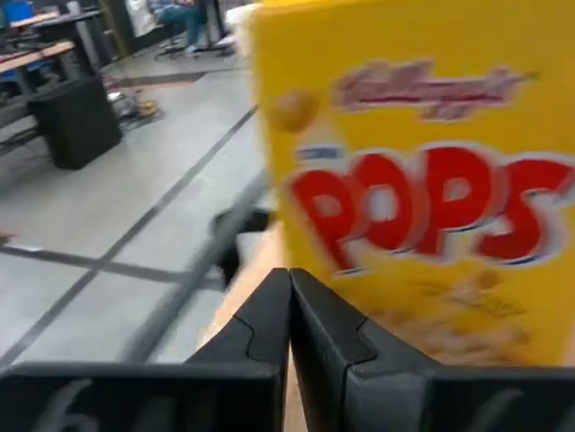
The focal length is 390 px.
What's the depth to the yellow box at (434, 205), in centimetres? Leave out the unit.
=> 8.9
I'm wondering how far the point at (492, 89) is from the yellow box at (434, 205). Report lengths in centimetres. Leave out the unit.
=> 2.6
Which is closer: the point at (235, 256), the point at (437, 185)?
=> point at (437, 185)
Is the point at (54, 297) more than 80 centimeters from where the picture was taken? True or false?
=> true
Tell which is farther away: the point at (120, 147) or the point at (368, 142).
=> point at (120, 147)
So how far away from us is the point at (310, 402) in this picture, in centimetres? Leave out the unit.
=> 7.9
